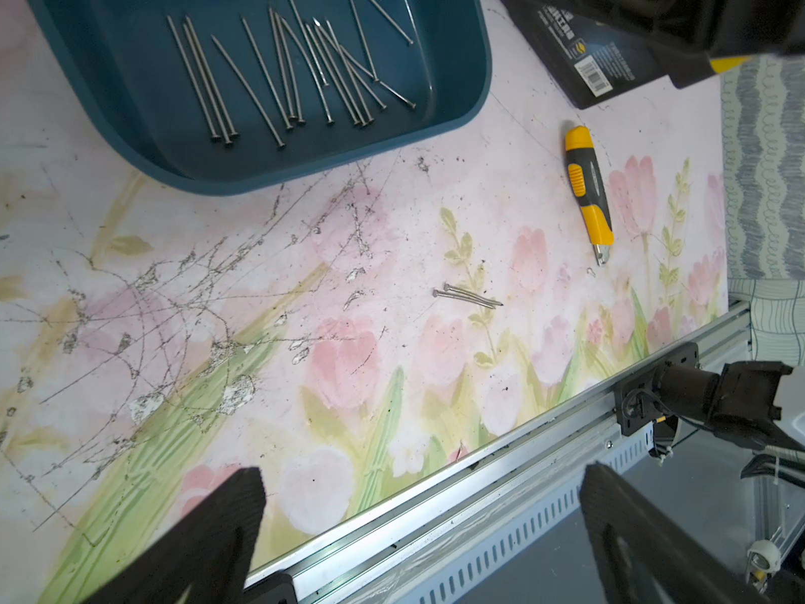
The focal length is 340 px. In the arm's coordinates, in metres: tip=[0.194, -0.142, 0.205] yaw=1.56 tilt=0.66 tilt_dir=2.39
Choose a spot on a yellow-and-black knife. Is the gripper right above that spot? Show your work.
Yellow-and-black knife: at (589, 193)
Going straight down, the gripper lands at: (309, 362)
Offset right in the picture ≈ 0.301 m
Offset up in the picture ≈ 0.156 m
Picture right, in the arm's axes = (cos(yaw), sin(yaw)) = (cos(1.56), sin(1.56)) = (0.011, 1.000)
Picture up, in the arm's axes = (-sin(yaw), cos(yaw)) = (-1.000, 0.011)
Move = offset right × picture right + offset up × picture up = 0.301 × (0.011, 1.000) + 0.156 × (-1.000, 0.011) = (-0.153, 0.303) m
Target = tip + move = (0.194, -0.142) + (-0.153, 0.303) = (0.041, 0.161) m
Distance to move = √((-0.153)² + 0.303²) = 0.339 m
Lined up (within 0.02 m)? 0.339 ≥ 0.02, so no
